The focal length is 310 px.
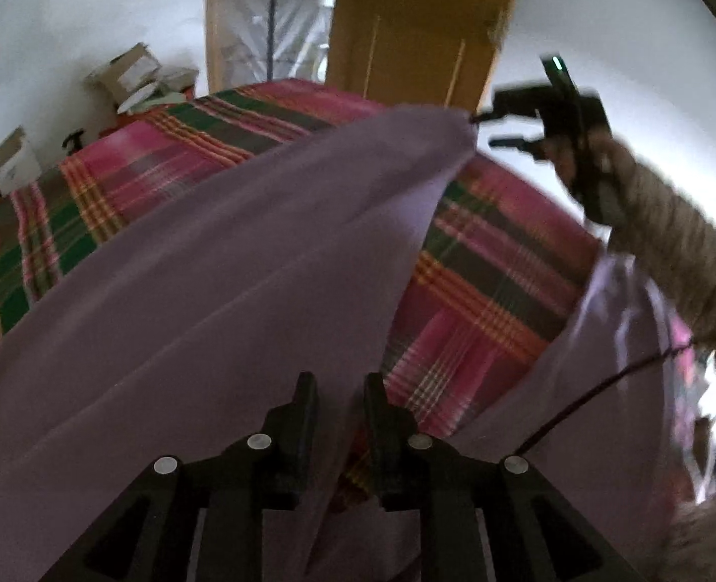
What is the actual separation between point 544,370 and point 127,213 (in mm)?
310

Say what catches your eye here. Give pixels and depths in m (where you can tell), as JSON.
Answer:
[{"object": "thin cable", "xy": [597, 392]}, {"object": "knitted sleeve", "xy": [672, 237]}, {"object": "lilac cloth", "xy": [245, 282], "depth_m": 0.165}]

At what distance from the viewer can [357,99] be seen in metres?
0.389

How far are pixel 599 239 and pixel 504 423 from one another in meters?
0.278

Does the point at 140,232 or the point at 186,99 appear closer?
the point at 140,232

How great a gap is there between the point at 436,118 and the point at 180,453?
40.4 cm

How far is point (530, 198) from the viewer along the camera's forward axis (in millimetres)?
288

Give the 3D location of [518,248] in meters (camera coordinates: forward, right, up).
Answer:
(0.228, 0.131, 0.035)

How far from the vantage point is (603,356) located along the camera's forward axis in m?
0.169

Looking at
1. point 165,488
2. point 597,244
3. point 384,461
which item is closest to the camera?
point 165,488

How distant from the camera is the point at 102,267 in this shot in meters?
0.151

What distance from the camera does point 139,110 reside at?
64.6cm

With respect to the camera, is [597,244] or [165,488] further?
[597,244]

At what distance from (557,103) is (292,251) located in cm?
28.2

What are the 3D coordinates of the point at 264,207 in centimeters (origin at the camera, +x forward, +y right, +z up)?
(20.4, -6.4, 5.8)

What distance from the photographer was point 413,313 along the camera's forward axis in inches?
6.79

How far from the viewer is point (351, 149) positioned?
10.51 inches

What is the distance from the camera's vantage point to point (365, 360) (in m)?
0.147
